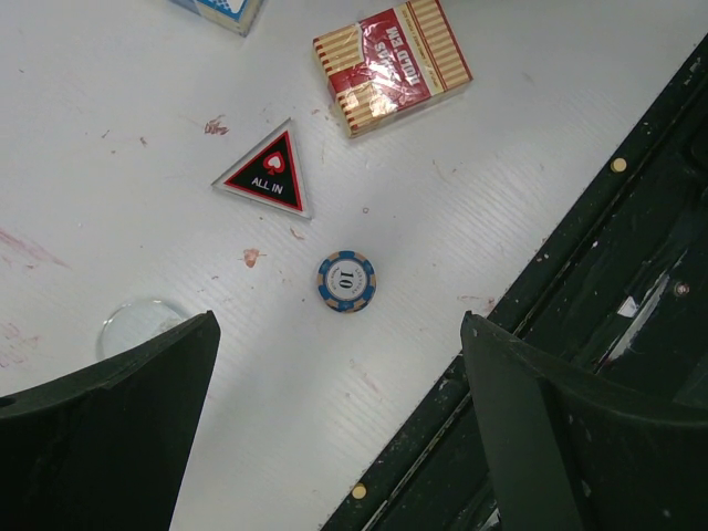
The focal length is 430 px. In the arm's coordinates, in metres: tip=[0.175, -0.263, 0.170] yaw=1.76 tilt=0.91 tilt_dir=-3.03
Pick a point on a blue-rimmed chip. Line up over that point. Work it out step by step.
Blue-rimmed chip: pixel (345, 276)
Spot straight below the gripper: (325, 305)
Offset right in the image ≈ 0.013 m
Offset up in the image ≈ 0.020 m
Image right, in the arm's axes = (cos(yaw), sin(yaw)) = (cos(1.76), sin(1.76)) = (-0.188, 0.982)
Image up, in the arm's axes = (-sin(yaw), cos(yaw)) = (-0.982, -0.188)
Move = offset right · image right + offset up · image up = 0.013 · (-0.188, 0.982) + 0.020 · (-0.982, -0.188) = (-0.022, 0.009) m
New position = tip + move = (0.175, -0.263) + (-0.022, 0.009) = (0.153, -0.254) m
Length of the move = √((-0.022)² + 0.009²) = 0.024 m
Lined up already (within 0.02 m)? 0.024 ≥ 0.02, so no
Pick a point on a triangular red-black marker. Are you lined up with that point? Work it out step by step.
Triangular red-black marker: pixel (267, 176)
Spot straight below the gripper: (325, 305)
Offset right in the image ≈ -0.040 m
Offset up in the image ≈ 0.087 m
Image right, in the arm's axes = (cos(yaw), sin(yaw)) = (cos(1.76), sin(1.76)) = (-0.188, 0.982)
Image up, in the arm's axes = (-sin(yaw), cos(yaw)) = (-0.982, -0.188)
Move = offset right · image right + offset up · image up = -0.040 · (-0.188, 0.982) + 0.087 · (-0.982, -0.188) = (-0.078, -0.056) m
New position = tip + move = (0.175, -0.263) + (-0.078, -0.056) = (0.097, -0.319) m
Length of the move = √((-0.078)² + (-0.056)²) = 0.096 m
Lined up (within 0.02 m)? 0.096 ≥ 0.02, so no
